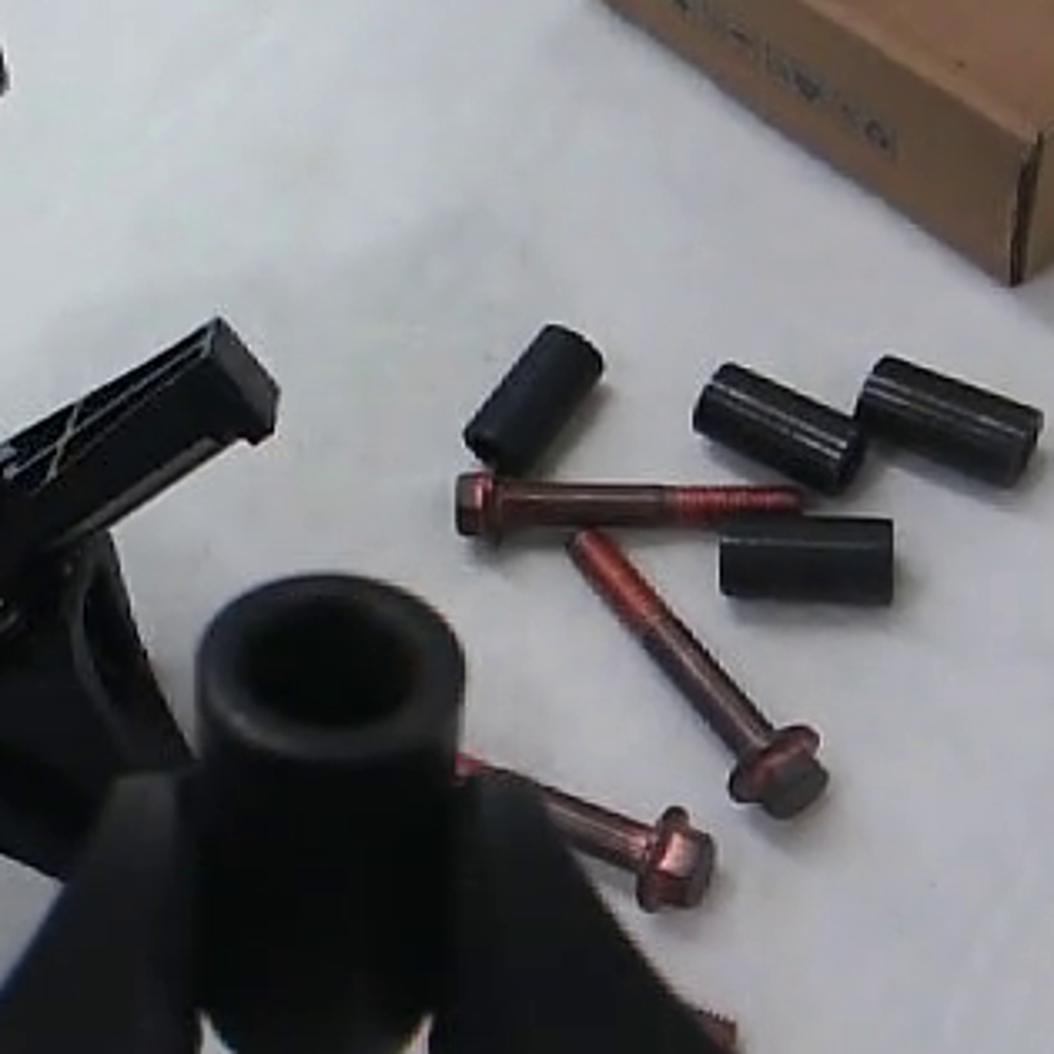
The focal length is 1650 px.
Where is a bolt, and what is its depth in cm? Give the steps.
Location: (500, 506)
Endpoints: (456, 506), (804, 506)
Span in pixels = 804 - 456 = 348 px
True span ≈ 7.5 cm
Depth = focal length * true span / span in pixels = 1650 * 7.5 / 348 = 35.6 cm
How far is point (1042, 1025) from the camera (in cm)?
29.8
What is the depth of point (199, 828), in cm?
10.7
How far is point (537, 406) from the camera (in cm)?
37.8
